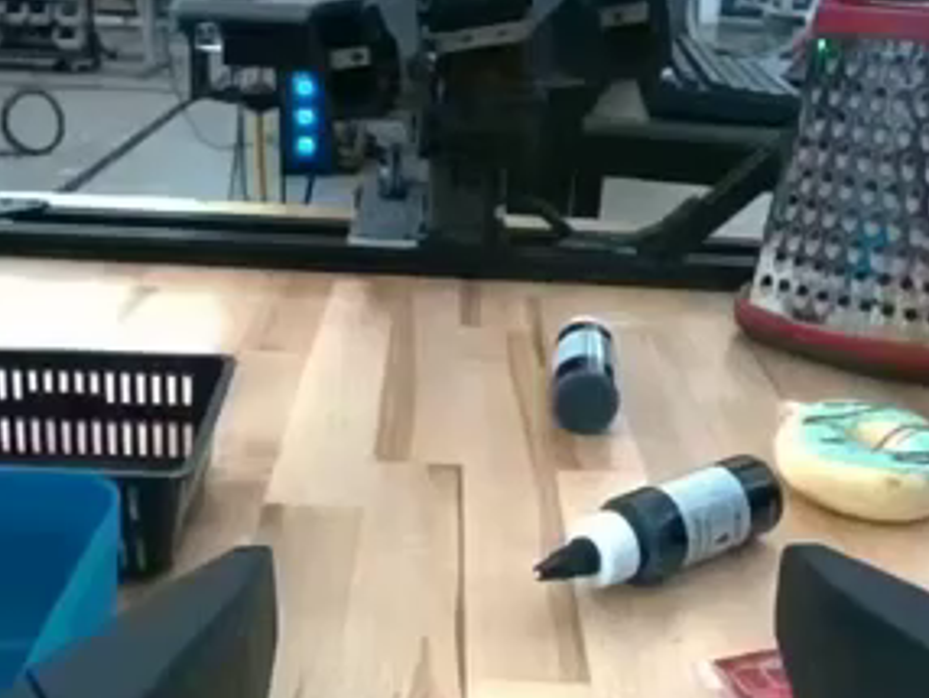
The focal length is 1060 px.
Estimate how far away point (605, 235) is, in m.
0.790
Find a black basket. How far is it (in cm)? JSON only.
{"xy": [21, 407], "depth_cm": 47.0}
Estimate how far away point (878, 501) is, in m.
0.461
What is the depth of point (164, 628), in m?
0.083
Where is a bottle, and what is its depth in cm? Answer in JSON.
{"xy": [670, 524], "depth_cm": 40.6}
